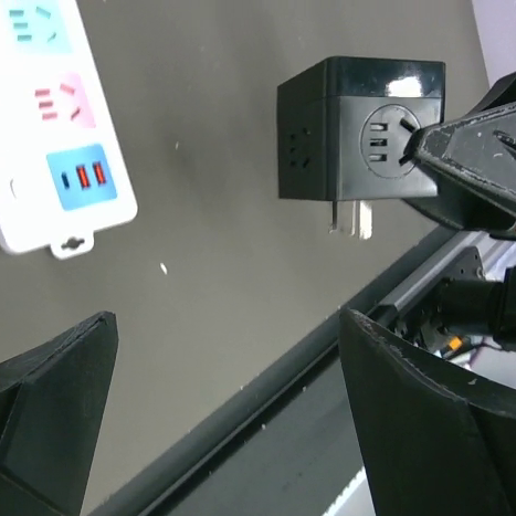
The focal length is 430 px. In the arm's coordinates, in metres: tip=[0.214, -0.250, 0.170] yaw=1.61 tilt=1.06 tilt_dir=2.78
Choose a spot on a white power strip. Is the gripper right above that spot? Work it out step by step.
White power strip: pixel (14, 63)
Going straight down, the gripper lands at: (88, 308)
Offset right in the image ≈ -0.053 m
Offset up in the image ≈ 0.131 m
Image right, in the arm's axes = (cos(yaw), sin(yaw)) = (cos(1.61), sin(1.61)) = (-0.039, 0.999)
Image up, in the arm's axes = (-sin(yaw), cos(yaw)) = (-0.999, -0.039)
Move = offset right × image right + offset up × image up = -0.053 × (-0.039, 0.999) + 0.131 × (-0.999, -0.039) = (-0.129, -0.058) m
Target = tip + move = (0.214, -0.250) + (-0.129, -0.058) = (0.085, -0.308) m
Length of the move = √((-0.129)² + (-0.058)²) = 0.141 m
Lined up (within 0.02 m)? 0.141 ≥ 0.02, so no
